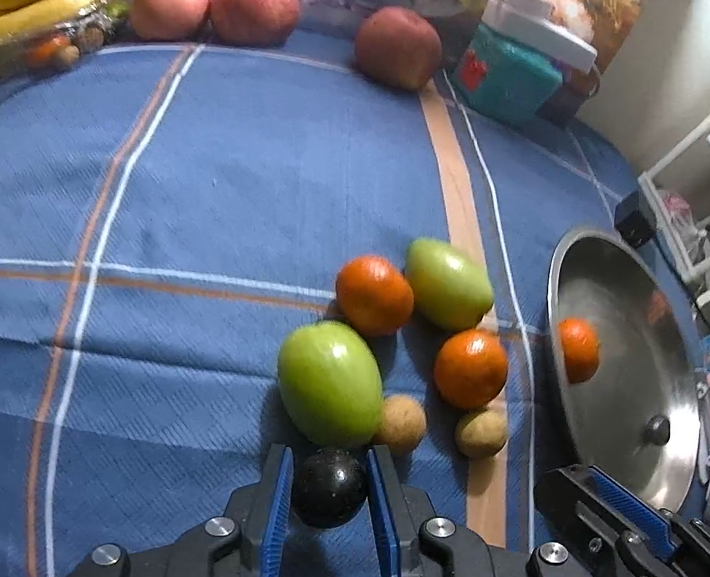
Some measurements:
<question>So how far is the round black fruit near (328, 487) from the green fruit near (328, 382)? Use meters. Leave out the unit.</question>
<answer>0.038</answer>
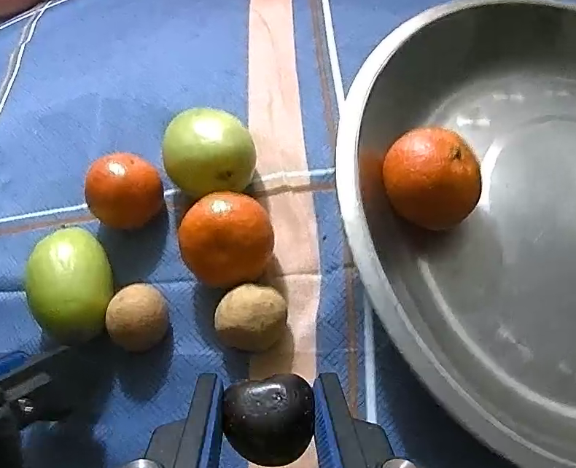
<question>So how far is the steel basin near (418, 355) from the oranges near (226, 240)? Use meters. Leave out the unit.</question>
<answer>0.077</answer>
